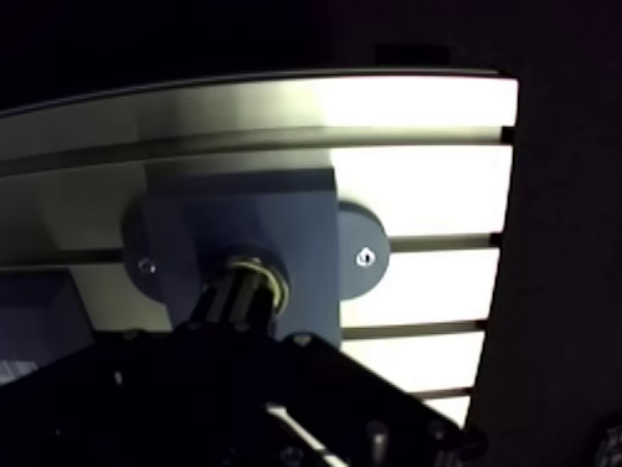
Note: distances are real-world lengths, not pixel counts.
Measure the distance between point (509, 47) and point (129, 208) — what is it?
111.3 cm

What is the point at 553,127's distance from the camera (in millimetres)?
1134

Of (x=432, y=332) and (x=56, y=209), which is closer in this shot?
(x=56, y=209)

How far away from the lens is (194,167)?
0.193 meters

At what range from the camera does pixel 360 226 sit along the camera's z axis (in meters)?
0.196

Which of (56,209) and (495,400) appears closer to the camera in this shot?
(56,209)

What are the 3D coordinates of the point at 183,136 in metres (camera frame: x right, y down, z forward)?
(-0.052, -0.040, 0.187)

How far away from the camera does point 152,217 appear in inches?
6.95

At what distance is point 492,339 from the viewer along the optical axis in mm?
1465

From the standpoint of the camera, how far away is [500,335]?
1.458 m

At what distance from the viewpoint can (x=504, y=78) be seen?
0.175m

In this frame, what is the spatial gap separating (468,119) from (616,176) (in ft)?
4.334

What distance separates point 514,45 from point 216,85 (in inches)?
43.19

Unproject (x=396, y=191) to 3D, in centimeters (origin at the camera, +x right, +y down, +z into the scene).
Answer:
(3.6, -1.8, 19.7)

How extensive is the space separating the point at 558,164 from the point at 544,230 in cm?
20.6

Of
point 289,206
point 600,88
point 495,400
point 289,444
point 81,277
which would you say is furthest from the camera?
point 495,400

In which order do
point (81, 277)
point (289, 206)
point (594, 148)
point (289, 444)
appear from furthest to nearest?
point (594, 148) > point (81, 277) > point (289, 206) > point (289, 444)

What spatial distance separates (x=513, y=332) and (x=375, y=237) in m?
1.449

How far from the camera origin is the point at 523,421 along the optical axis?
1.675 meters

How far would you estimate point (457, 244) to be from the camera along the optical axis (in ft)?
0.700

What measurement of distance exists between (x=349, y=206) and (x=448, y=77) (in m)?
0.067

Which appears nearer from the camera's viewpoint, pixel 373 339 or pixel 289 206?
pixel 289 206

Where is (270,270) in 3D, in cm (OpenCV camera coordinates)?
(-1.5, 1.4, 17.8)
